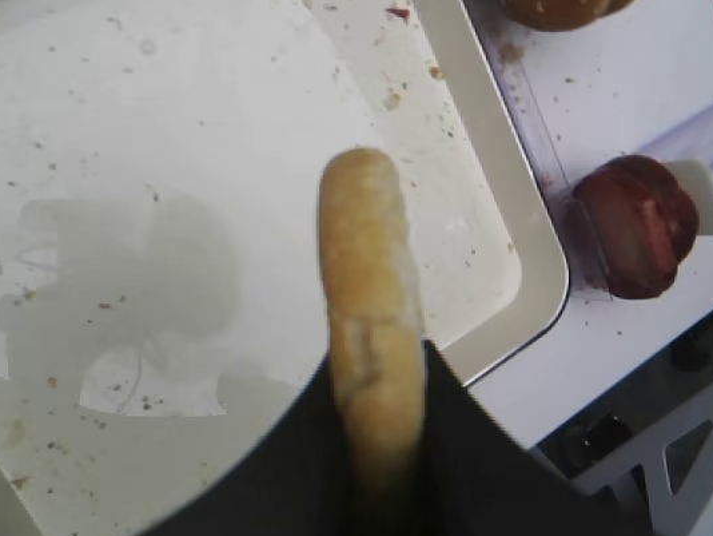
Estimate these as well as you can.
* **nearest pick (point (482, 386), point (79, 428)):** point (79, 428)
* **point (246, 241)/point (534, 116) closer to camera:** point (246, 241)
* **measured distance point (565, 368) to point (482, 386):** 0.05 metres
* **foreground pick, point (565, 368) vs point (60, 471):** point (60, 471)
